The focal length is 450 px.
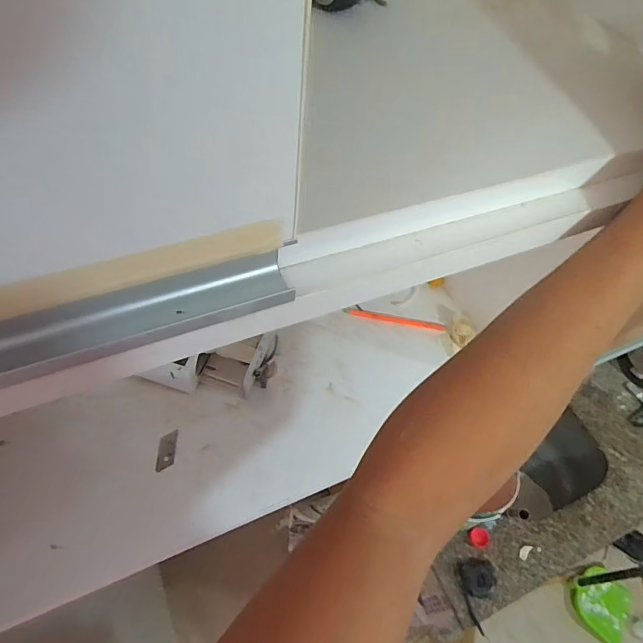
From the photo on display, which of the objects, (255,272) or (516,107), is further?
(516,107)

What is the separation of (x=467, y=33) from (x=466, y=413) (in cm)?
27.4

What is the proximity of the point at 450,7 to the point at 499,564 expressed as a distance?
111.3 centimetres

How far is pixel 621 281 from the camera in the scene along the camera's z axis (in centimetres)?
23.7

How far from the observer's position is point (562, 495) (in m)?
1.37

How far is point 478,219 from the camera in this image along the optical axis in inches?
9.49

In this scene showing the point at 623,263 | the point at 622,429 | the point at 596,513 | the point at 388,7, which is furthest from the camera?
the point at 622,429

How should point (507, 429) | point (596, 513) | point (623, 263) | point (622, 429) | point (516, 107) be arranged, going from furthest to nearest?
1. point (622, 429)
2. point (596, 513)
3. point (516, 107)
4. point (507, 429)
5. point (623, 263)

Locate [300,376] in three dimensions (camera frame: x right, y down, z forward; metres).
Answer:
(-0.026, 0.069, 0.562)

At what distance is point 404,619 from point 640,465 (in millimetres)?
1340

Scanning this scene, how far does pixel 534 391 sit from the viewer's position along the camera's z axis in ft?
0.83

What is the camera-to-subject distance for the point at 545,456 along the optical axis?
1408 mm

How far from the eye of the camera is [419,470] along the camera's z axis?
0.867ft

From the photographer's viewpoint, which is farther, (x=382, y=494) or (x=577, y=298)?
(x=382, y=494)

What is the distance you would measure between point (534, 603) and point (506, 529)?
1104mm

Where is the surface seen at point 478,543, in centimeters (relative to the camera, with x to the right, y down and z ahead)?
(36.4, 51.4, 104.8)

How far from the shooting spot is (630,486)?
3.899 ft

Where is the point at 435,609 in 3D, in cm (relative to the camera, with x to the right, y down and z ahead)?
(29.6, 75.1, 117.9)

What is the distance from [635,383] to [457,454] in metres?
1.43

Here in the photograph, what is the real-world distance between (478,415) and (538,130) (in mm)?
180

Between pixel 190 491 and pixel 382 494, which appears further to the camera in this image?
pixel 190 491

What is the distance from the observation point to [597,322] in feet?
0.81

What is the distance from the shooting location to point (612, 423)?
50.76 inches
